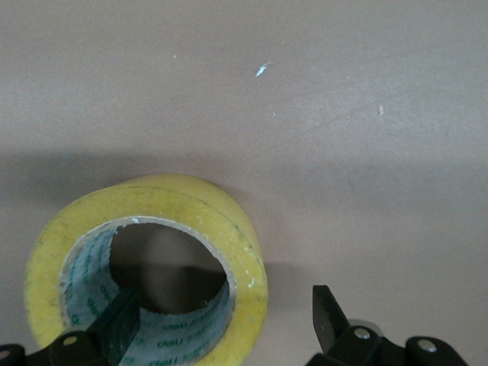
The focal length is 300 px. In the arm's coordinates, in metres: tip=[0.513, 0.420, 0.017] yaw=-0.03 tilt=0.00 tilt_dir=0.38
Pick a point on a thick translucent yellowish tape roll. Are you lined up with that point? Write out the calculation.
Thick translucent yellowish tape roll: pixel (70, 285)
Spot straight below the gripper: (226, 291)
Offset right in the picture ≈ -0.070 m
Offset up in the picture ≈ 0.017 m
Picture right, in the arm's axes = (cos(yaw), sin(yaw)) = (cos(-0.03), sin(-0.03)) = (1.000, -0.030)
Picture up, in the arm's axes = (-sin(yaw), cos(yaw)) = (0.030, 1.000)
Move = offset right × picture right + offset up × picture up = -0.070 × (1.000, -0.030) + 0.017 × (0.030, 1.000) = (-0.069, 0.019) m
New position = tip + move = (0.513, 0.420) + (-0.069, 0.019) = (0.444, 0.439) m
Length of the move = √((-0.069)² + 0.019²) = 0.072 m
Lined up (within 0.02 m)? 0.072 ≥ 0.02, so no
